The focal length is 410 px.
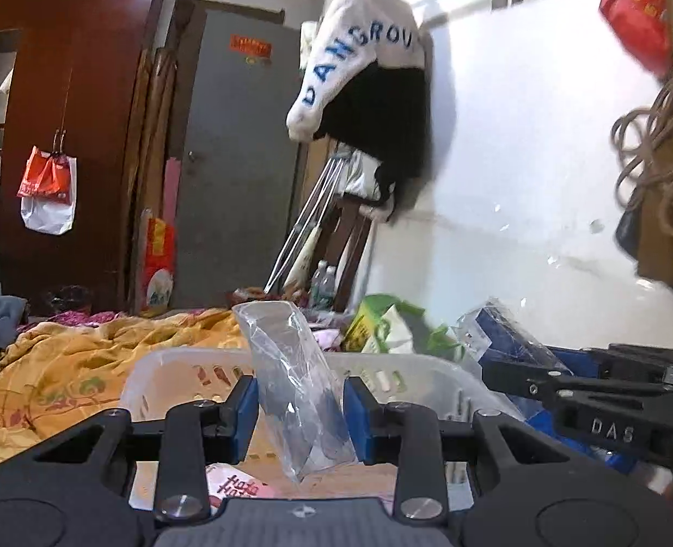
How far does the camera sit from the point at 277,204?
265.0cm

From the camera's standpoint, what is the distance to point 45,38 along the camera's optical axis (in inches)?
59.74

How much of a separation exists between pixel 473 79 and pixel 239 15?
73.83 inches

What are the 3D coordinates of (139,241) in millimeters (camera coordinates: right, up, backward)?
(-1167, 202, -2207)

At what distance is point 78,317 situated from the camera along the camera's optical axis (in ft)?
3.46

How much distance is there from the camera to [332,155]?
74.53 inches

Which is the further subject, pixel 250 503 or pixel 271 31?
pixel 271 31

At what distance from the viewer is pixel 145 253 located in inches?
87.28

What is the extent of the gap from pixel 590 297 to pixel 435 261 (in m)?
0.57

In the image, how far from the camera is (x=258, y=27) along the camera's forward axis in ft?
7.42

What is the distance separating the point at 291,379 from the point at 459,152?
1.15 meters

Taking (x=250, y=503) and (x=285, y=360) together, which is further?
(x=285, y=360)

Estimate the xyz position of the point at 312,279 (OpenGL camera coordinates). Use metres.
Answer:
(-0.099, -0.025, -1.692)

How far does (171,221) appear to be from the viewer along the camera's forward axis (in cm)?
240.0

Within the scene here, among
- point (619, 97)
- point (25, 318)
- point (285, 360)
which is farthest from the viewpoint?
point (25, 318)

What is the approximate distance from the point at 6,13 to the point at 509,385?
2739mm

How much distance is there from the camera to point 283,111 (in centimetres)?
250.0
